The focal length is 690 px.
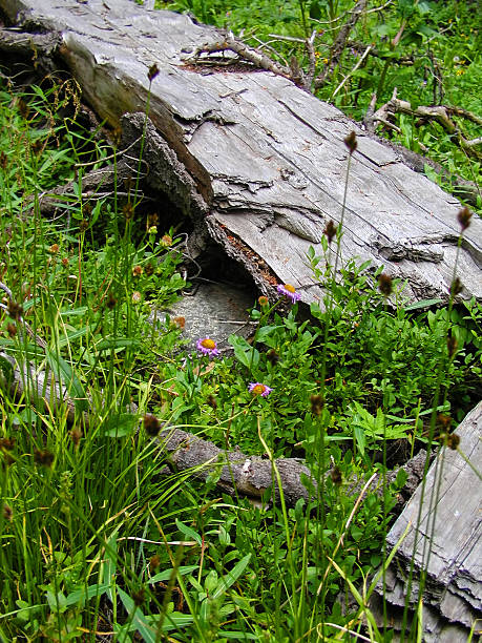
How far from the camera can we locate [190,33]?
429 cm

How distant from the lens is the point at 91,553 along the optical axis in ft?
5.84

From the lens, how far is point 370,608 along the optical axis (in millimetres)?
1655

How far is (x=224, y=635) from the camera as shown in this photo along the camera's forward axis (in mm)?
1562

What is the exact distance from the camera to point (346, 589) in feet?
4.97

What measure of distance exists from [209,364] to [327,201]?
91 centimetres

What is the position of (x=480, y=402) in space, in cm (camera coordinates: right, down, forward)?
(75, 26, 217)

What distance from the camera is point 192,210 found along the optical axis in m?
3.03

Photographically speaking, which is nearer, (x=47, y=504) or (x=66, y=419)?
(x=47, y=504)

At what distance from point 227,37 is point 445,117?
55.5 inches

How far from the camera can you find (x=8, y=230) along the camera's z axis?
122 inches

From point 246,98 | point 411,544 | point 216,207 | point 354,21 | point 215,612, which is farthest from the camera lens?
point 354,21

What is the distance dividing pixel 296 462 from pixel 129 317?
2.15 feet

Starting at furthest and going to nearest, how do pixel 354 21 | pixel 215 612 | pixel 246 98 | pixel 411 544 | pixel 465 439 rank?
pixel 354 21
pixel 246 98
pixel 465 439
pixel 411 544
pixel 215 612

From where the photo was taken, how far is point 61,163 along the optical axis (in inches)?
150

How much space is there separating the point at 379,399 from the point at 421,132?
7.79 ft

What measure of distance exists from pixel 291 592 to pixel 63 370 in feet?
2.75

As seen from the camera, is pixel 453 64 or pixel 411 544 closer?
pixel 411 544

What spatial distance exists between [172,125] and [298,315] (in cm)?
121

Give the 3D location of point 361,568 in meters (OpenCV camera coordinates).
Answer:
(0.32, 0.65, 1.82)

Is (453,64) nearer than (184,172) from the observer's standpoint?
No

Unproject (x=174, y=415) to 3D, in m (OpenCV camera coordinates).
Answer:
(-0.20, 0.28, 2.07)

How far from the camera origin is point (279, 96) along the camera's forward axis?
3.56 m
